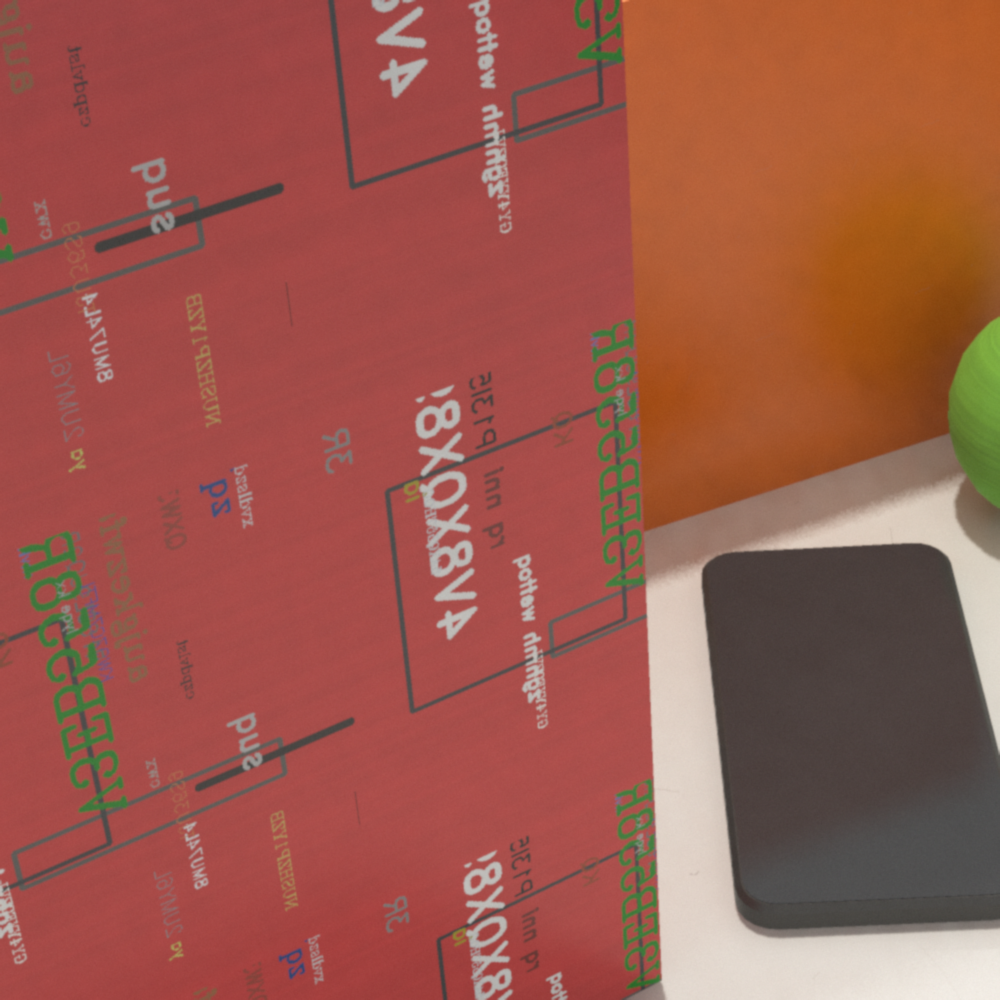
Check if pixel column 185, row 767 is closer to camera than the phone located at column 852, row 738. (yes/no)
Yes.
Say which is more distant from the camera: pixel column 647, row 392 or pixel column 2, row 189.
Pixel column 647, row 392.
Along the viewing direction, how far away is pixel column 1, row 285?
38.5 centimeters.
